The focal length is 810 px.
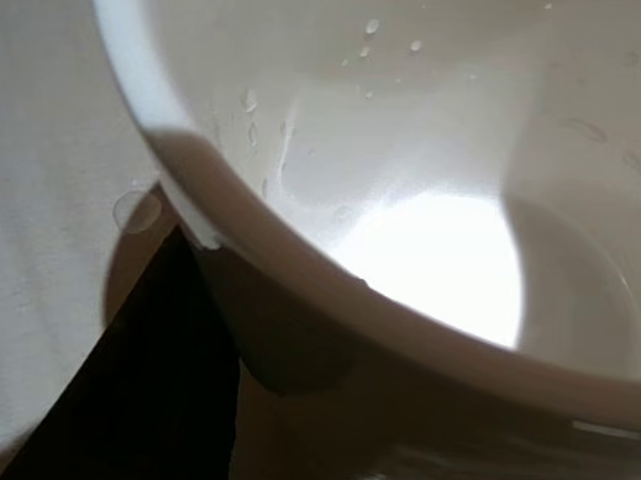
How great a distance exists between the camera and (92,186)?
6.86 inches

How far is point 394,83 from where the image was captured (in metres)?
0.132

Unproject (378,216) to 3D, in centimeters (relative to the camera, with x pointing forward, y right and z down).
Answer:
(16.0, 1.2, -0.5)

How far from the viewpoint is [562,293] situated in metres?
0.153

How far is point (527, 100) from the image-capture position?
139mm

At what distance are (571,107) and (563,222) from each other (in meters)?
0.028

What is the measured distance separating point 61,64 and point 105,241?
0.046m

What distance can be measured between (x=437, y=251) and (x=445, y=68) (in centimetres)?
4.0

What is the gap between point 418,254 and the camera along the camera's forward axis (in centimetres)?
15.9

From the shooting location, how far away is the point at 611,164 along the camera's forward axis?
0.138m

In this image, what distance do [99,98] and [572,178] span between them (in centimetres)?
10.4

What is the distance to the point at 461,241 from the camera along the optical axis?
0.158 meters

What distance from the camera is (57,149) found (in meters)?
0.178

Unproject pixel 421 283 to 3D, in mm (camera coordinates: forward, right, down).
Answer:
(156, 20, 9)

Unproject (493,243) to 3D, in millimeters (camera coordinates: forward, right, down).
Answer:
(157, 35, 1)

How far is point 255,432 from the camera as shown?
150 mm
